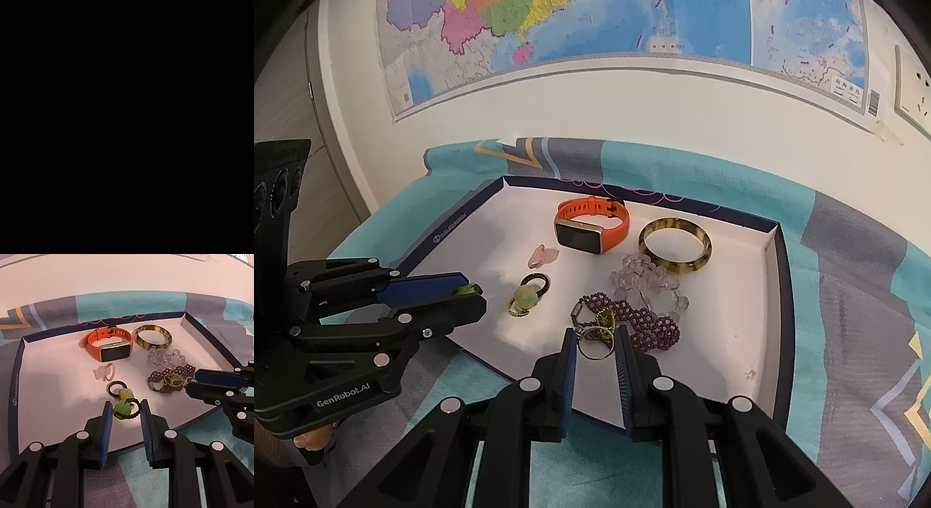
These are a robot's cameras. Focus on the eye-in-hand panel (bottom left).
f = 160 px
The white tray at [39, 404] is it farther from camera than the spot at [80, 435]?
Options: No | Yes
Yes
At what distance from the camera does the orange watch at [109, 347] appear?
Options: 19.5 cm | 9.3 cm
19.5 cm
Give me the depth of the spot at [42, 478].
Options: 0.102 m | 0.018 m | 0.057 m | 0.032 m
0.057 m
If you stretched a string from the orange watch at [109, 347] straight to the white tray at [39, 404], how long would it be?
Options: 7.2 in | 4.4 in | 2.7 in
4.4 in
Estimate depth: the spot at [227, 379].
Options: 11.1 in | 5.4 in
5.4 in
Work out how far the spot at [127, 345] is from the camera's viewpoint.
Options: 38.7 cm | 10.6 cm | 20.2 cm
20.2 cm
